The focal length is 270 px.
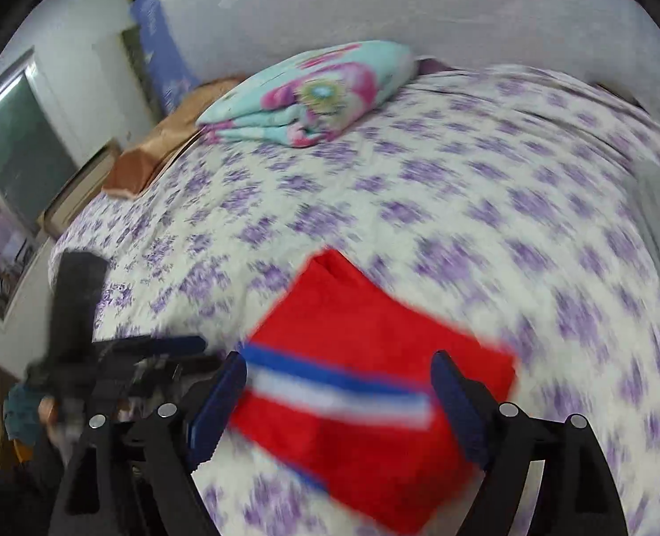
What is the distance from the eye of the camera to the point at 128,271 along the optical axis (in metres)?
0.38

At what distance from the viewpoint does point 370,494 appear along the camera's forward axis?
0.14m

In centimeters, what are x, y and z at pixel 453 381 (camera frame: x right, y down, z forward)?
(4.4, 4.1, 8.5)

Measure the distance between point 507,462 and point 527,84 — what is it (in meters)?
0.68

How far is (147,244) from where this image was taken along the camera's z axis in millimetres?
409

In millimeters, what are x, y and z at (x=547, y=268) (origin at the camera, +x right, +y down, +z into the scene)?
(228, -3, 221)

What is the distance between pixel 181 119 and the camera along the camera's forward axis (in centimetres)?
66.1

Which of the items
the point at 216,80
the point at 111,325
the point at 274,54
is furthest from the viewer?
the point at 216,80

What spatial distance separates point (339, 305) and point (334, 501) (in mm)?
167

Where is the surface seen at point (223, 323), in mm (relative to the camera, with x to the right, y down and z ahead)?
(-115, 59, 275)

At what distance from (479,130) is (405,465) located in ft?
1.74

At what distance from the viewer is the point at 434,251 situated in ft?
0.90

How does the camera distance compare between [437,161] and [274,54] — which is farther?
[274,54]

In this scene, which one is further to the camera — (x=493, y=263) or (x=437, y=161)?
(x=437, y=161)

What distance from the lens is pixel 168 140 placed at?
1.995 ft

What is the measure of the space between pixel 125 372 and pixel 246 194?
0.33 meters

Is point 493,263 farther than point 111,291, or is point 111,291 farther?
point 111,291

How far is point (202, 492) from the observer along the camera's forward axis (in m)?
0.17

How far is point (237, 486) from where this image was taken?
169mm

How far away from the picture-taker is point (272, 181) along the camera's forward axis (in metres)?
0.41

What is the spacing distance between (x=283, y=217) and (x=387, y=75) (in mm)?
425

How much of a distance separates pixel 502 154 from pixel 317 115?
0.31 meters

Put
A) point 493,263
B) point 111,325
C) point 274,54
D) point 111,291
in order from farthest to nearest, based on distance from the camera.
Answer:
point 274,54, point 111,291, point 111,325, point 493,263
